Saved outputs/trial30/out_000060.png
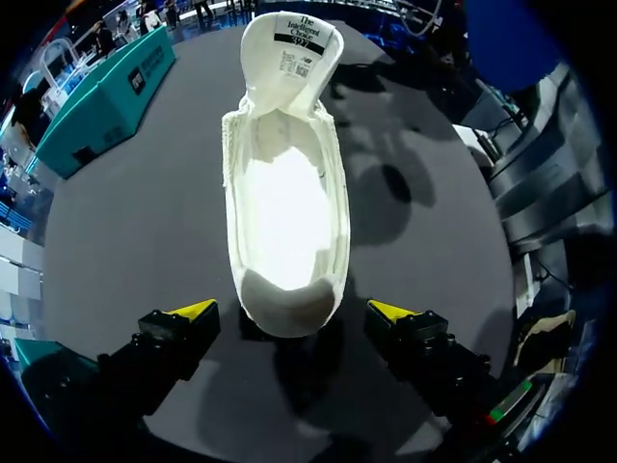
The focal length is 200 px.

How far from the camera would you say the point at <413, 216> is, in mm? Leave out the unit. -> 218
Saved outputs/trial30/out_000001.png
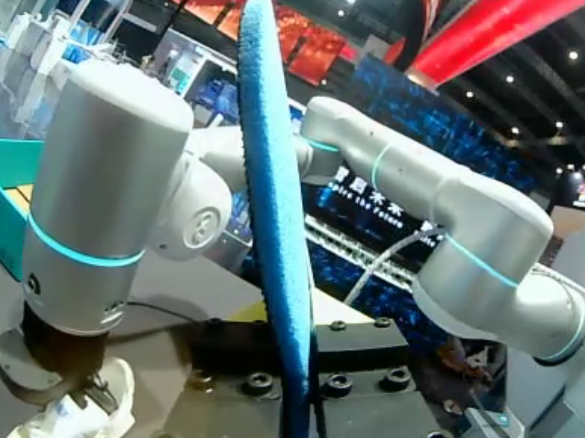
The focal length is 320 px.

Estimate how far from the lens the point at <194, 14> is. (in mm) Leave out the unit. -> 5198
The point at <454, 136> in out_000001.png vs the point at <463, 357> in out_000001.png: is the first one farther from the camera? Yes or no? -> no
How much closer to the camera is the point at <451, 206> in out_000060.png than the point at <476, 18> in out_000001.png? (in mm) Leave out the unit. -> 3135
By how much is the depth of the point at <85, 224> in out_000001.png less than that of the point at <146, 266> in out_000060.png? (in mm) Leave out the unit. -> 26
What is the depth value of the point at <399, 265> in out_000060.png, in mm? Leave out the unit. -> 200
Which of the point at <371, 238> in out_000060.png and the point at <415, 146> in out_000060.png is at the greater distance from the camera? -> point at <415, 146> in out_000060.png
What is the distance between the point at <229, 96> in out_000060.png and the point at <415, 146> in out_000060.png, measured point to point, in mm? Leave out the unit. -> 311
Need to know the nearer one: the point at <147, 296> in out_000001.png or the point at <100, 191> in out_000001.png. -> point at <100, 191> in out_000001.png
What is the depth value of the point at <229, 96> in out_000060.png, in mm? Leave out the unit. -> 276
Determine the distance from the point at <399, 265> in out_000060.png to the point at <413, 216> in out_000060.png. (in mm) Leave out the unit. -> 64
